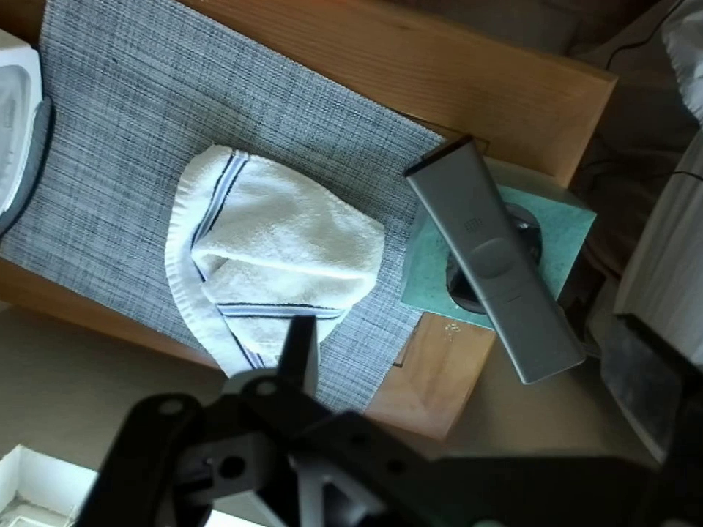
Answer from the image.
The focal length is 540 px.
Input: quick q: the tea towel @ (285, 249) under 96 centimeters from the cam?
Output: yes
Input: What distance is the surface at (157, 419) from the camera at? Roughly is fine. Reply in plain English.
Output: The camera is 10 centimeters from the surface at (157, 419).
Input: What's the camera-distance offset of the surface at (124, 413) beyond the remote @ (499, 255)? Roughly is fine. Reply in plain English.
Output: About 26 centimeters further away.
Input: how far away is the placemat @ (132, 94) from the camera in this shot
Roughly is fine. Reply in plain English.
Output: Looks like 52 centimeters.
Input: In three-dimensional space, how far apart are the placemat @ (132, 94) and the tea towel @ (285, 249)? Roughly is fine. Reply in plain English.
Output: roughly 21 centimeters
